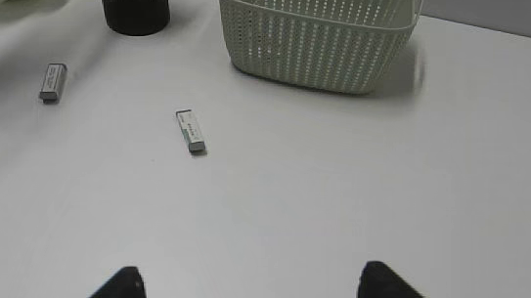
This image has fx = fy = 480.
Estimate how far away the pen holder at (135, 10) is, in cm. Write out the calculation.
Actual size ≈ 7.3 cm
Opposite edges: (105, 11), (168, 11)
Size in pixels = 168 - 105 = 63 px
Distance = focal length * actual size / size in pixels = 480 * 7.3 / 63 = 55.6 cm
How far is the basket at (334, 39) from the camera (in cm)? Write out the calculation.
Actual size ≈ 18.7 cm
Opposite edges: (225, 40), (408, 40)
Size in pixels = 408 - 225 = 183 px
Distance = focal length * actual size / size in pixels = 480 * 18.7 / 183 = 49.0 cm
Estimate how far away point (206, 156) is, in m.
0.460
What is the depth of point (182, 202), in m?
0.424
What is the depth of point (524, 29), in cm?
63.0
